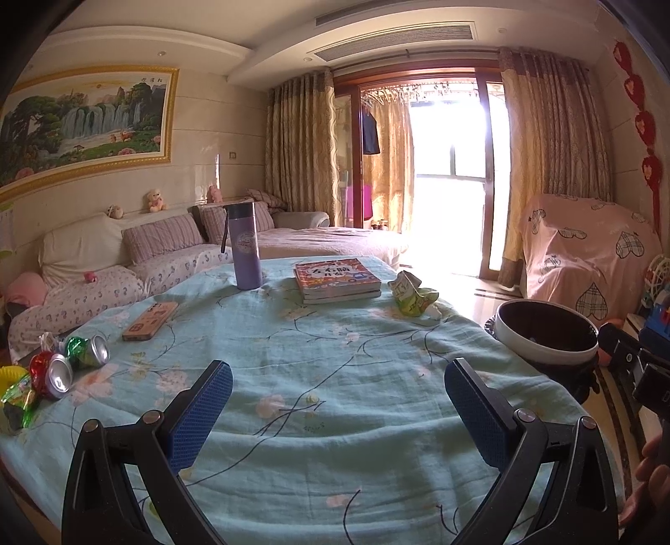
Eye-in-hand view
Give me the range from the camera to the round bin seen at x=544, y=330. Use cm. about 38.6 cm
What's the depth of the purple flask seen at x=245, y=245 in this frame? Use cm. about 53.5 cm
What distance separates the spot at x=258, y=471 from the camera? Use cm. about 16.4 cm
Of the light blue flowered cloth seen at x=335, y=377 and the tan case seen at x=150, y=320, which lies nearer to the camera? the light blue flowered cloth
I want to know how far the spot at x=383, y=403 is from the camera. Use cm. about 24.5 cm
